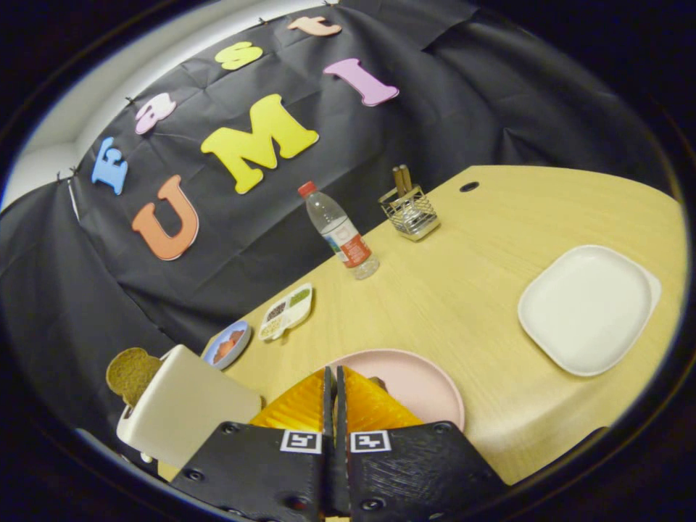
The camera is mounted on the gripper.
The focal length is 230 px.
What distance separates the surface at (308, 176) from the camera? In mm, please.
755 millimetres
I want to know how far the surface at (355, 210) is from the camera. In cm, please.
81.3 centimetres
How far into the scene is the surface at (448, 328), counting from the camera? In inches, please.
10.0 inches
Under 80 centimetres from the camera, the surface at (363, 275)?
yes
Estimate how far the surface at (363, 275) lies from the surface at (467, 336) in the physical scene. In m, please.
0.277 metres
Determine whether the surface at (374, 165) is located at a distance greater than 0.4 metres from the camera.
yes
